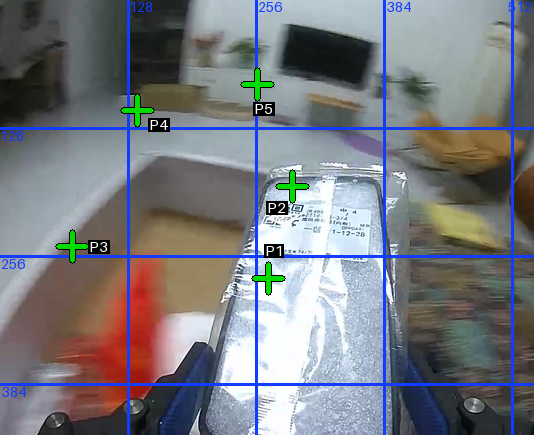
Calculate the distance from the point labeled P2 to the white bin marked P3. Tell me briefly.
Straight line: 27.6 cm.
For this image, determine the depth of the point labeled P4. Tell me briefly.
Roughly 272.7 cm.
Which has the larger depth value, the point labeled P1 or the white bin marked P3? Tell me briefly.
The white bin marked P3 is further away.
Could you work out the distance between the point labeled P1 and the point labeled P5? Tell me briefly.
That's roughly 289.1 cm.
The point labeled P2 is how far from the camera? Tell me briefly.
Depth: 17.8 cm.
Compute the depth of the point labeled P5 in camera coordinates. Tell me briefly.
Maybe 269.2 cm.
